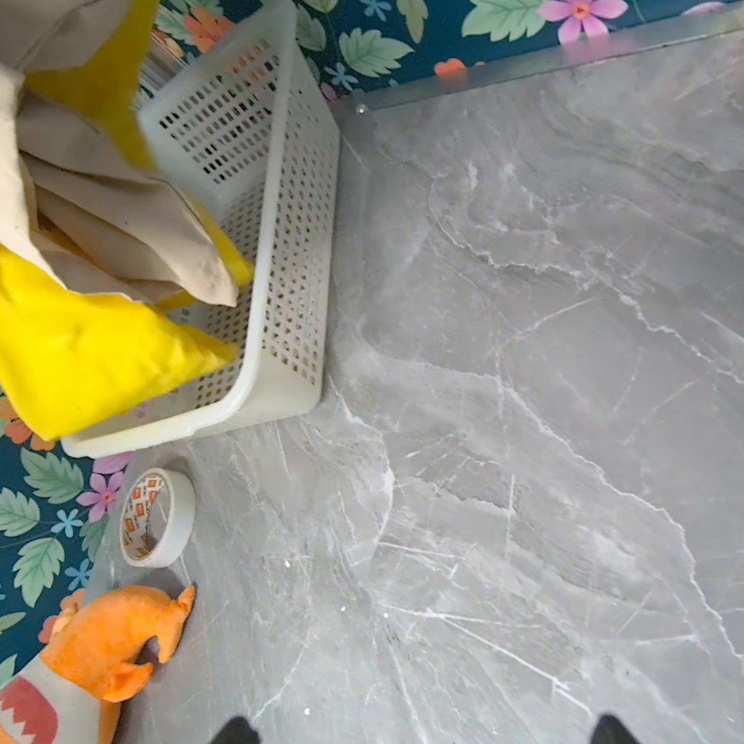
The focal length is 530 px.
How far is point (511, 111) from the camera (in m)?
0.413
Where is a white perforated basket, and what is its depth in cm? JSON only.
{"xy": [241, 131], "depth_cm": 53.9}
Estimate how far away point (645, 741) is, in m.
0.268
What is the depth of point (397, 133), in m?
0.484
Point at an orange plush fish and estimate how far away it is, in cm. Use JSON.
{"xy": [45, 726], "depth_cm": 44.4}
